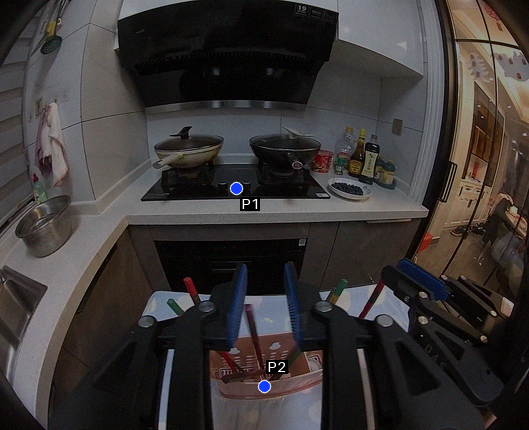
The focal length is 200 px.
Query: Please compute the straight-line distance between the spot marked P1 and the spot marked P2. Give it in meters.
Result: about 0.707 metres
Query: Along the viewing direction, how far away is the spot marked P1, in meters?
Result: about 0.808 metres
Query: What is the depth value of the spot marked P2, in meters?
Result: about 0.183 metres
